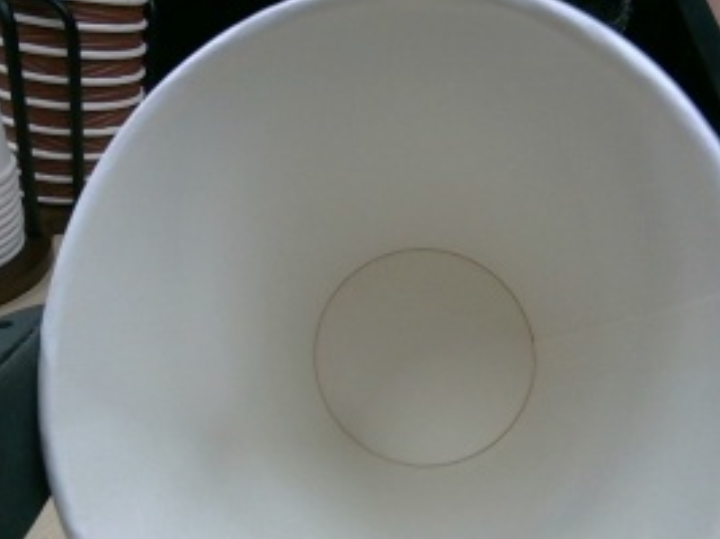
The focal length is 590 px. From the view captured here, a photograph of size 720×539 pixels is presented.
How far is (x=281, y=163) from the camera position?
0.09 m

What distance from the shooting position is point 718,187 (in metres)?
0.07

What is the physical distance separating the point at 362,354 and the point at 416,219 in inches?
1.21

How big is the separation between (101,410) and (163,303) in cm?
1.8

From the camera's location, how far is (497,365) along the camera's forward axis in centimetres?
10.7

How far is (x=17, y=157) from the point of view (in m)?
0.28

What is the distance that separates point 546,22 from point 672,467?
5.3cm

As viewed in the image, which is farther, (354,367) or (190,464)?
(354,367)

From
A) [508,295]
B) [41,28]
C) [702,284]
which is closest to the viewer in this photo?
[702,284]

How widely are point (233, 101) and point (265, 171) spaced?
13 millimetres

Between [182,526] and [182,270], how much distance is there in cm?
3.7

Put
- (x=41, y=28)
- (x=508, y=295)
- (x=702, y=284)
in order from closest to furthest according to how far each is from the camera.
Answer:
(x=702, y=284), (x=508, y=295), (x=41, y=28)

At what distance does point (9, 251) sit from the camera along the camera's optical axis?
270mm

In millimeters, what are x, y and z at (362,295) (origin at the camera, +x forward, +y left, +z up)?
(116, 0, -5)

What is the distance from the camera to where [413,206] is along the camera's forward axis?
0.324ft

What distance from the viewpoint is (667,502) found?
0.228 ft

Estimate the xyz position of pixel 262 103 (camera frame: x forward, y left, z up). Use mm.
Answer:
(81, 14, 23)

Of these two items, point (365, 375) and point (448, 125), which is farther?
point (365, 375)

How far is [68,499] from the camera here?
68mm

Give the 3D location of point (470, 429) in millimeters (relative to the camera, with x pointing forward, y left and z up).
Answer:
(108, -20, -29)

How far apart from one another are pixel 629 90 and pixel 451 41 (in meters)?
0.02

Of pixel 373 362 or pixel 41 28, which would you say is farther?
pixel 41 28

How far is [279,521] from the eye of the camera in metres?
0.09
